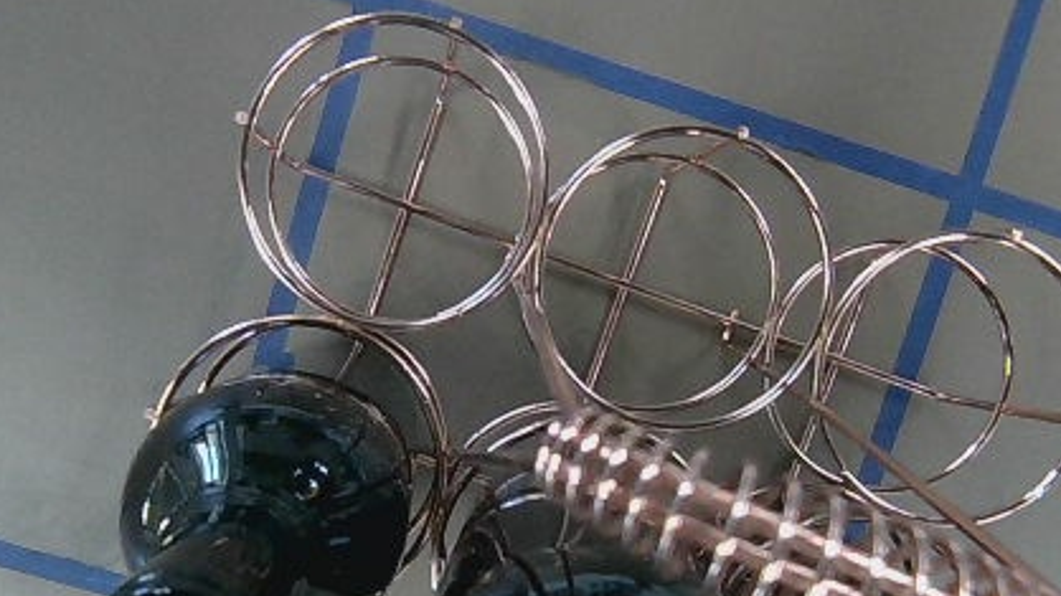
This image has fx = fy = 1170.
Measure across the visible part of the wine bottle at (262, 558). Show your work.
Real span: about 6.9 cm
Edge pixels: (120, 528), (386, 584)
Span in pixels = sqrt((386 - 120)^2 + (584 - 528)^2) = 272 px
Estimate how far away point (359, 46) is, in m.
0.428
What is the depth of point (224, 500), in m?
0.262
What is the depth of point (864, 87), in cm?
43.9
